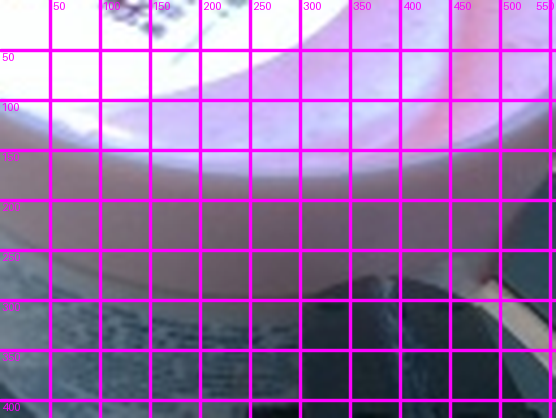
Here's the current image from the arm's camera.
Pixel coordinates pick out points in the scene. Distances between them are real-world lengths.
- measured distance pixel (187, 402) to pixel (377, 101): 1.7 inches
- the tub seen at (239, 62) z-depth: 4.2 inches
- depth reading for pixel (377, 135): 3.9 inches
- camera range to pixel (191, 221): 4.0 inches
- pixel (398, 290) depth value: 3.8 inches
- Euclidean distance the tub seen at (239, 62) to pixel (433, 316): 1.4 inches
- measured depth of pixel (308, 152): 4.0 inches
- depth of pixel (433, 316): 3.6 inches
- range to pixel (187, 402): 4.5 inches
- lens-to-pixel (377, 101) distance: 3.9 inches
